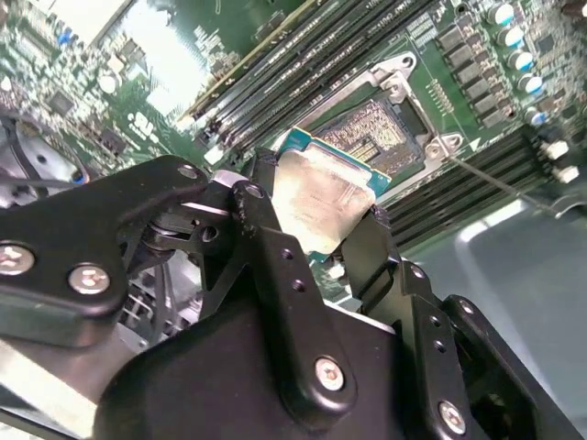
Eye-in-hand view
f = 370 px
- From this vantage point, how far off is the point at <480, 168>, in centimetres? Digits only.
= 22.0
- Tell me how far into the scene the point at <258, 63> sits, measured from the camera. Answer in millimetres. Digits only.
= 185
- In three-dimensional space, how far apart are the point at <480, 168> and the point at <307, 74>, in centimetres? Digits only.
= 11.9
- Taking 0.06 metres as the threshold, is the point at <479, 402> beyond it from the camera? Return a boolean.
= true
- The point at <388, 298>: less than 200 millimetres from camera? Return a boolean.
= true
